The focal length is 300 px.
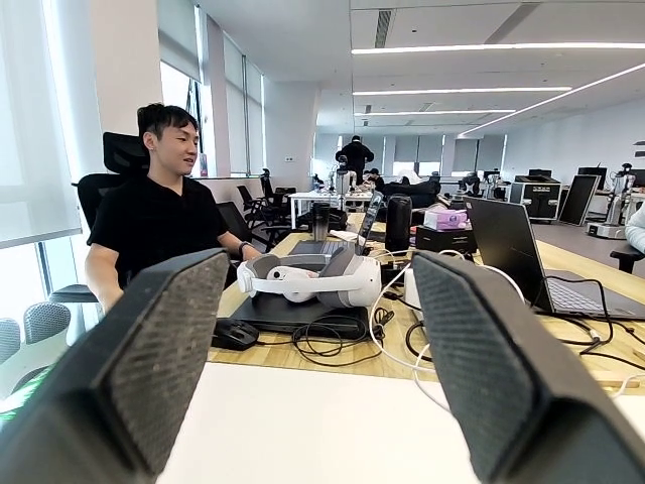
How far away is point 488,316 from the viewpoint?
0.060 meters

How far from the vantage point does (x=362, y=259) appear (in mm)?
656

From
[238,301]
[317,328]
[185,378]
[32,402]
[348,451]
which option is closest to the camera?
[32,402]

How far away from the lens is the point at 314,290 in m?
0.601

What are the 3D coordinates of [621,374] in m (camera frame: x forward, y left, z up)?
(0.457, -0.454, -0.188)

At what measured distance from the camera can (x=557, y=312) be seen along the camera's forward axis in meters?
0.655

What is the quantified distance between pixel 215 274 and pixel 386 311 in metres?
0.623

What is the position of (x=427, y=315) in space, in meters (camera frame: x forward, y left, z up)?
(0.089, -0.031, -0.019)

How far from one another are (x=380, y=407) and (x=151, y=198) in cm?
89.0

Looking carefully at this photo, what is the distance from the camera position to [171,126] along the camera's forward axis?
3.034 ft

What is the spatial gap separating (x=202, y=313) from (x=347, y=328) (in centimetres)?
51.2

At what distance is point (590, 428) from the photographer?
0.142ft

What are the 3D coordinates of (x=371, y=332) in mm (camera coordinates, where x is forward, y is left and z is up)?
(556, -93, -149)

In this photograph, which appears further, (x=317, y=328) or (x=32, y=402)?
(x=317, y=328)

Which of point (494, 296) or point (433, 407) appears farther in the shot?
point (433, 407)

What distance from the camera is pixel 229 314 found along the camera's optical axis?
674 mm

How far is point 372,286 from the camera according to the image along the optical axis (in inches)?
23.18

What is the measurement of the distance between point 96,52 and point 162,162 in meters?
0.645

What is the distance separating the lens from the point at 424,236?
1210mm

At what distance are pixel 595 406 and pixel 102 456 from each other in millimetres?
78

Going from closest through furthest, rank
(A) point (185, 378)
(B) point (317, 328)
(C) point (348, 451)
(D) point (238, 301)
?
(A) point (185, 378) → (C) point (348, 451) → (B) point (317, 328) → (D) point (238, 301)

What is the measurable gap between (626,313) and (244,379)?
793 millimetres

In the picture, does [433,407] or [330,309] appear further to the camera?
[330,309]
